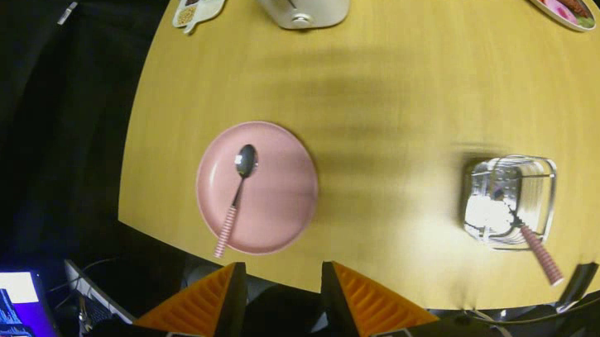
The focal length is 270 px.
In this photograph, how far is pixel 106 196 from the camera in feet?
2.865

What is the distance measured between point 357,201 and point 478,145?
0.183 meters

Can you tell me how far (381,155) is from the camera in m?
0.343

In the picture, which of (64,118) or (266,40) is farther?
(64,118)

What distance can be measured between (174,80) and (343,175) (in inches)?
16.74

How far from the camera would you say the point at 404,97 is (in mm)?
337

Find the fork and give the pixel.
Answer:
[530, 240]

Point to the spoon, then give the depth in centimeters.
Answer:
[237, 199], 40.6 centimeters

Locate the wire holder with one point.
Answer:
[510, 199]

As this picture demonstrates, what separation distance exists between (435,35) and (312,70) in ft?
0.670

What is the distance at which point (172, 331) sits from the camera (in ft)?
0.240

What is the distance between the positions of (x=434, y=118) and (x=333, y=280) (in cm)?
28.6

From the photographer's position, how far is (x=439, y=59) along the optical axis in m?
0.319

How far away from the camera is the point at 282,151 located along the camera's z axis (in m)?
0.385

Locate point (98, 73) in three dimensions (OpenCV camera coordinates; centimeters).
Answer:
(-76.2, -41.9, 76.4)

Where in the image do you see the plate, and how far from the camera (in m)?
(278, 203), 0.384 m

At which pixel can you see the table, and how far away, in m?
(410, 96), 0.333 m

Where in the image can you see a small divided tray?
(202,2)

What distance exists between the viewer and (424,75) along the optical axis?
0.327 meters

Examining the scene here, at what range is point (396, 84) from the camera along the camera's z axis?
0.342m

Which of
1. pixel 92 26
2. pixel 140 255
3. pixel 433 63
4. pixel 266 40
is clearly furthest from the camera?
pixel 140 255

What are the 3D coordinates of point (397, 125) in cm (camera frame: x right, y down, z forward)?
(12.9, -6.5, 33.8)

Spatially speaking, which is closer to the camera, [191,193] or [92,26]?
[191,193]
